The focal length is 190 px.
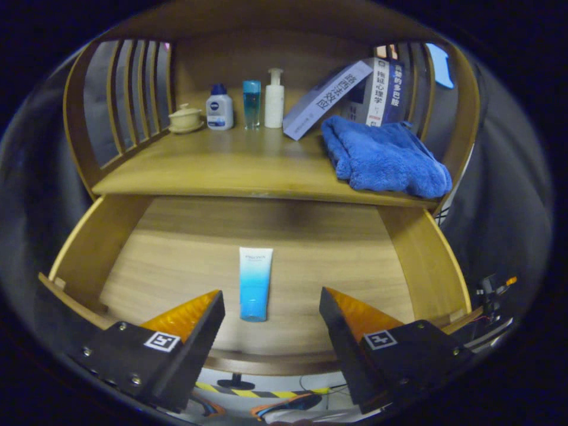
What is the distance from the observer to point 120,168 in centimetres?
24.5

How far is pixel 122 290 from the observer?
0.624ft

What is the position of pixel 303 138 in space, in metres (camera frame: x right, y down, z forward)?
(0.044, -0.183, 0.384)

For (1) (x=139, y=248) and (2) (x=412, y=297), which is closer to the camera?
(2) (x=412, y=297)

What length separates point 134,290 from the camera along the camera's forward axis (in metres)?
0.197

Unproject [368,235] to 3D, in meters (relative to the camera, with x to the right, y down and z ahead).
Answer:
(0.158, 0.047, 0.334)

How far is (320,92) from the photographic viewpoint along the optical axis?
0.948 ft

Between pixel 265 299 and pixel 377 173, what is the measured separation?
0.717 ft

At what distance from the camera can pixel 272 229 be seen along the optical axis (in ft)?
1.083

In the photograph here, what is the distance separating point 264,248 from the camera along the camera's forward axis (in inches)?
11.37

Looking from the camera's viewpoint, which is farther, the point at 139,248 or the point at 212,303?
the point at 139,248

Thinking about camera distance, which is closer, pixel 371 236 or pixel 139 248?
pixel 139 248

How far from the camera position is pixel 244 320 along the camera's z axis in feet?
0.650

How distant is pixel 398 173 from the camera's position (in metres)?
0.201

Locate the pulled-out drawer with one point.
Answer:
(87, 254)

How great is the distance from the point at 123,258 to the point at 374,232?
1.504ft

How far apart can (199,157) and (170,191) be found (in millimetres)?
101

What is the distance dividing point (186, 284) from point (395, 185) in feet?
1.028

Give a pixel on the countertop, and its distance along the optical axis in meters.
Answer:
(223, 168), 0.251 meters
